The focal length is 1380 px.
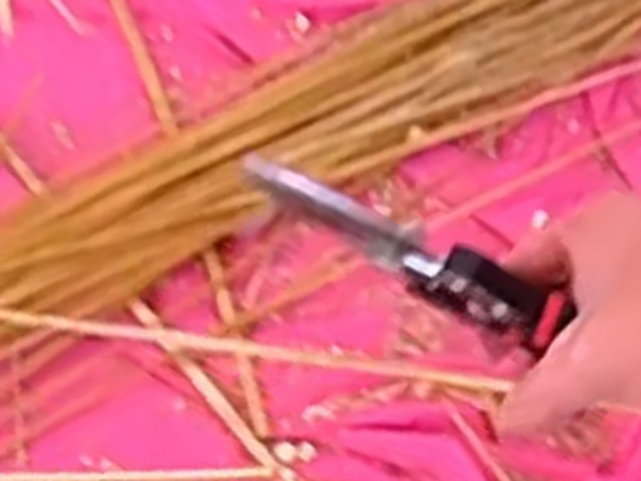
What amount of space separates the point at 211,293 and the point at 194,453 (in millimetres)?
88

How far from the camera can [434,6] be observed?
0.780 metres

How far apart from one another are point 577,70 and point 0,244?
0.327m

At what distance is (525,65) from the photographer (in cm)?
76.3

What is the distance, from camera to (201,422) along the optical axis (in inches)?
28.79

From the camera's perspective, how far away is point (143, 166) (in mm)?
753

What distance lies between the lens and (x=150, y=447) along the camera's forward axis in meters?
0.729

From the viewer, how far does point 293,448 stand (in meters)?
0.724

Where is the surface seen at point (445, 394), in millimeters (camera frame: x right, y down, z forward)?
(65, 81, 720)

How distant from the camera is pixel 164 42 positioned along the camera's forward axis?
2.657 feet

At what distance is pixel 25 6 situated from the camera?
80.4cm

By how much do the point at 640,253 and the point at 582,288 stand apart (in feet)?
0.073

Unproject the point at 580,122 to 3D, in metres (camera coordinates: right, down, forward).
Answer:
(0.146, -0.066, 0.773)

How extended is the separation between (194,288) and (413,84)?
0.165m

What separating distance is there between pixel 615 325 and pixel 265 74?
393 mm

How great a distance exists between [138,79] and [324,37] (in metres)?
0.111

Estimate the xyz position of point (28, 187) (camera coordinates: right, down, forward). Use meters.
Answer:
(-0.164, -0.030, 0.773)

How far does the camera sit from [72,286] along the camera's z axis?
2.369ft
